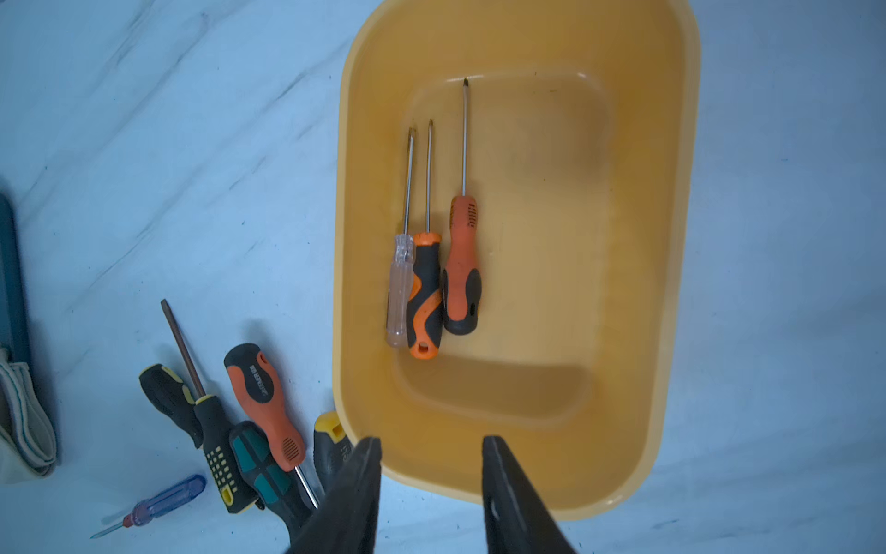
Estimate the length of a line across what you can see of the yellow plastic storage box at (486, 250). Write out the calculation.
Physical size ≈ 16.2 cm
Edge pixels: (335, 241), (680, 263)
Size in the image = sqrt((680 - 335)^2 + (263 - 241)^2) = 346 px
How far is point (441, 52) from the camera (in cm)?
18.7
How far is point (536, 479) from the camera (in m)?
0.166
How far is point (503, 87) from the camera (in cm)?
20.2
